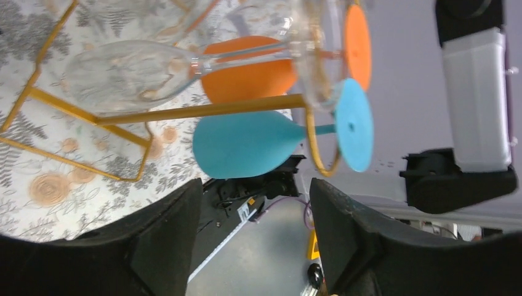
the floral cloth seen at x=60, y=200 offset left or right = Left 25 centimetres
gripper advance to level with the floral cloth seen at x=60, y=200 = 8 centimetres
